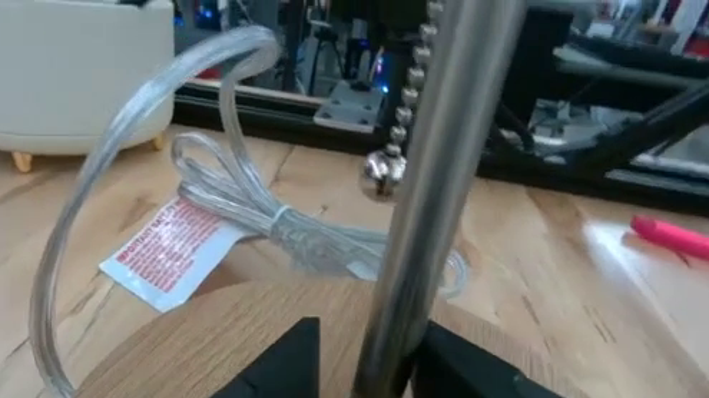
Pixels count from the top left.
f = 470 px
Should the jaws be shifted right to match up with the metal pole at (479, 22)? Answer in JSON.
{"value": true}
